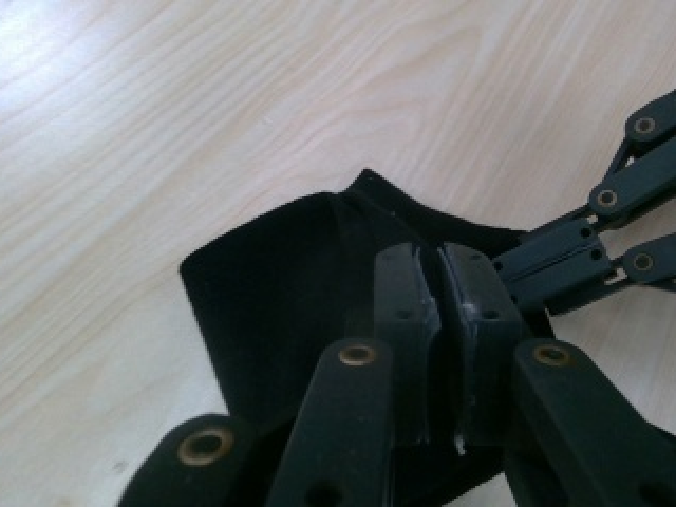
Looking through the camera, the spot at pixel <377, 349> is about 7.2 centimetres away.
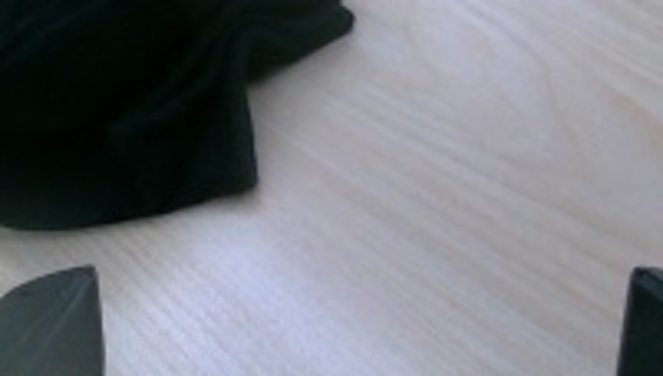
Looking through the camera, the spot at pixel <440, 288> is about 13.5 centimetres away.
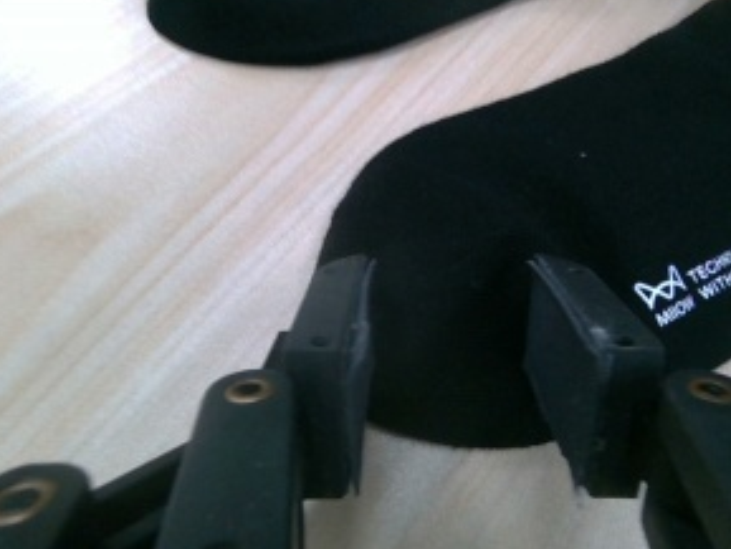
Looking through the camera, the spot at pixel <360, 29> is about 15.6 centimetres away.
